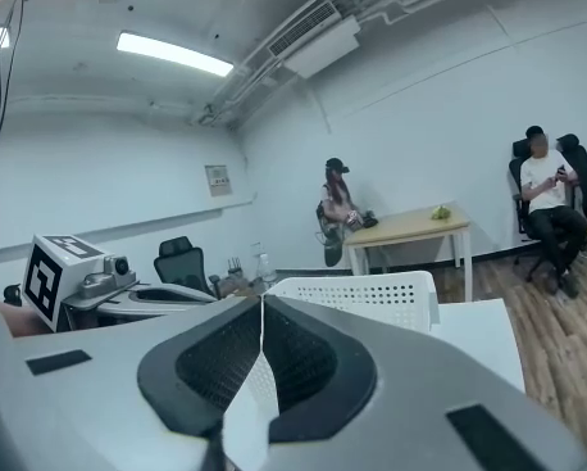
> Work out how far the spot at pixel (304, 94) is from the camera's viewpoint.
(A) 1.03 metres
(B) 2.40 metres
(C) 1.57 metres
(B) 2.40 metres
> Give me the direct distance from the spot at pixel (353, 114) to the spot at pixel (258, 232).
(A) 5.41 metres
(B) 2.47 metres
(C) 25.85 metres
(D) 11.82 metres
(B) 2.47 metres
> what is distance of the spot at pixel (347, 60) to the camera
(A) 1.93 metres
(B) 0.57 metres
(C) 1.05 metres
(A) 1.93 metres
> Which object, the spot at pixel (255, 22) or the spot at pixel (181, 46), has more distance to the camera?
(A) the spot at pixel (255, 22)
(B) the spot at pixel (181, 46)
(A) the spot at pixel (255, 22)
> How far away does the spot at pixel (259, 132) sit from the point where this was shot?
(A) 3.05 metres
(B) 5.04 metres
(A) 3.05 metres
